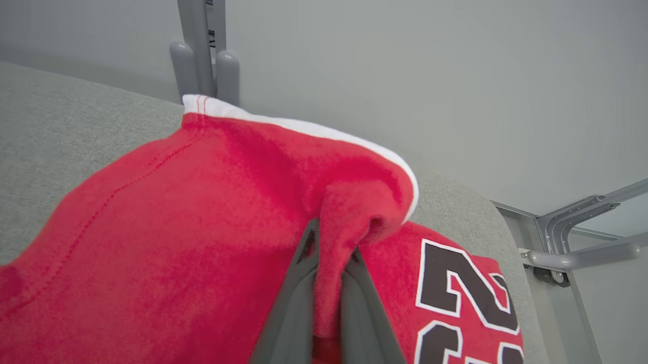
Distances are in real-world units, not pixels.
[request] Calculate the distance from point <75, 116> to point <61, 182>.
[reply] Roughly 6.5 centimeters
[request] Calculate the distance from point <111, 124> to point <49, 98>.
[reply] Roughly 5.9 centimeters
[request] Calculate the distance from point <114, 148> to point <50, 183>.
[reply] Roughly 4.5 centimeters
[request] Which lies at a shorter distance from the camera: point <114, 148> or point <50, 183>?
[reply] Point <50, 183>
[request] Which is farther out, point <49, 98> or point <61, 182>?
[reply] Point <49, 98>
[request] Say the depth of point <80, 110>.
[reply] Roughly 19.3 centimeters
